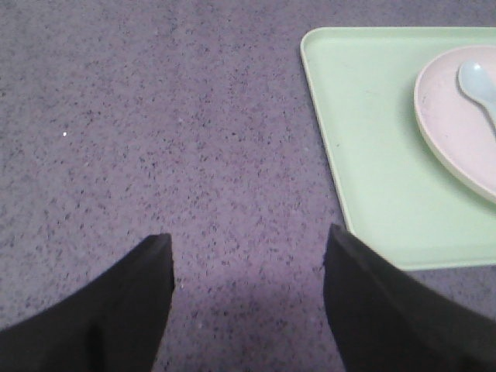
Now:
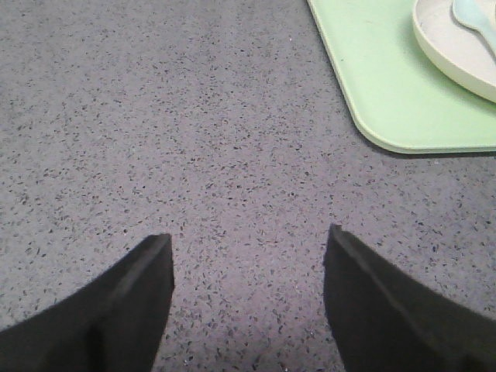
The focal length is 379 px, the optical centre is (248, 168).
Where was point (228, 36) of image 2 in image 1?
[220, 113]
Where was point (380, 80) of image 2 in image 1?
[376, 172]
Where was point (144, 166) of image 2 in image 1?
hidden
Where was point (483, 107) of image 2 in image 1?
[483, 206]
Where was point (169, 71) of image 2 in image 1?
[157, 163]
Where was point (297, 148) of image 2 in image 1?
[285, 263]
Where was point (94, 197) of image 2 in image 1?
hidden
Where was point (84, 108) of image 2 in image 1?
[67, 215]
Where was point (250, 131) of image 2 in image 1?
[238, 242]
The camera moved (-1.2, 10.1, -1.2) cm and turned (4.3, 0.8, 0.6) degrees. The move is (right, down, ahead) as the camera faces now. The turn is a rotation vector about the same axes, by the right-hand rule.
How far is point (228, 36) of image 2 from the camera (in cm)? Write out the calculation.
Same point in image 1: (220, 113)
Lens distortion: small
Without the rotation = (220, 113) rotated by (-4.3, -0.8, -0.6) degrees = (214, 142)
Disparity in y = 142 − 36 = 106 px
Pixels from centre = 142 − 168 = -26 px
Depth = (focal length × move down − pixels from centre × move ahead) / disparity = (379 × 10.1 − (-26) × (-1.2)) / 106 = (3827.9 − 31.2) / 106 = 3796.7 / 106 = 35.8 cm
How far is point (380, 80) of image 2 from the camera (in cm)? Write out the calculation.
Same point in image 1: (376, 172)
Lens distortion: small
Without the rotation = (376, 172) rotated by (-4.3, -0.8, -0.6) degrees = (371, 199)
Disparity in y = 199 − 80 = 119 px
Pixels from centre = 199 − 168 = 31 px
Depth = (focal length × move down − pixels from centre × move ahead) / disparity = (379 × 10.1 − 31 × (-1.2)) / 119 = (3827.9 − (-37.2)) / 119 = 3865.1 / 119 = 32.5 cm
